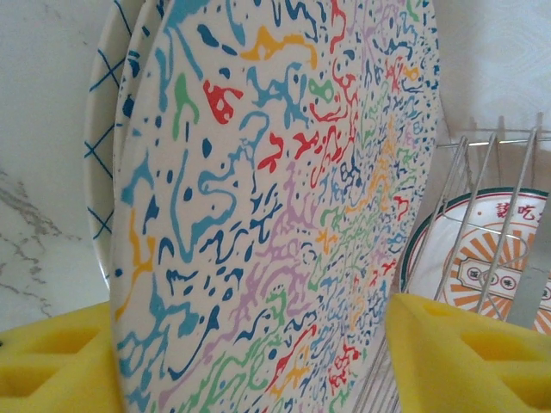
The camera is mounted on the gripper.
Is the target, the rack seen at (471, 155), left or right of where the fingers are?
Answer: right
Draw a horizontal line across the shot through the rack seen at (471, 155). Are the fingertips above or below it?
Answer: below
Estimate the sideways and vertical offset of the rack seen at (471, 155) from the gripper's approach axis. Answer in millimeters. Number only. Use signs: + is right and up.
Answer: 182, -42
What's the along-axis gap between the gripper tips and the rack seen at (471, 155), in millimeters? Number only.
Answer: 234
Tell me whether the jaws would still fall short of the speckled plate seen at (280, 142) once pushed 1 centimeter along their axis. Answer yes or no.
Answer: yes
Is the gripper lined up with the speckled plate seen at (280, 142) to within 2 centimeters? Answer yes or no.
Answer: no
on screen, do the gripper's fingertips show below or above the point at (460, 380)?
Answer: above
